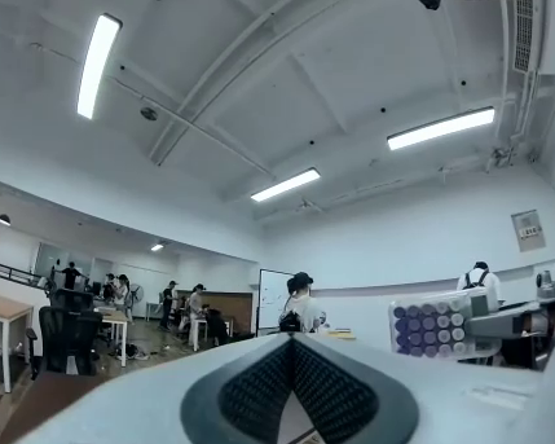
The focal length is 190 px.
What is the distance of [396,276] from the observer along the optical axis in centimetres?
262.3

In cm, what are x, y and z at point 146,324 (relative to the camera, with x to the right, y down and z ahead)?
(-413.9, 310.9, 499.9)

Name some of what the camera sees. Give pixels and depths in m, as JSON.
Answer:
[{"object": "calculator", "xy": [445, 330], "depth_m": 0.174}]

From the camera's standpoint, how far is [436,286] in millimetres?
2213

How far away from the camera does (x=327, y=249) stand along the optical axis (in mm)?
3550

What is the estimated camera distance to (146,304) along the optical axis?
501.9cm

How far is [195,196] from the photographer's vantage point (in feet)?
11.895

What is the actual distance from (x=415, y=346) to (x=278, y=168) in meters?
3.147

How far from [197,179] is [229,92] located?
2095mm

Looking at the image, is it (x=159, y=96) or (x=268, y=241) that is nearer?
(x=159, y=96)

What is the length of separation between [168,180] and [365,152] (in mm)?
3269

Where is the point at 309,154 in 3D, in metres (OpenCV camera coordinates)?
(0.466, -0.991, 2.787)

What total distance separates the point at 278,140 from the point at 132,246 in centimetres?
509.6

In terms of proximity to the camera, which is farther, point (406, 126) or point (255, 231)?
point (255, 231)

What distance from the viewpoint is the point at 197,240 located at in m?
3.449

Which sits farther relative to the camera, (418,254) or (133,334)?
(133,334)

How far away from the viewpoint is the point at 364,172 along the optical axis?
9.994 feet

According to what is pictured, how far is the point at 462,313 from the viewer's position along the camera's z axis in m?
0.170
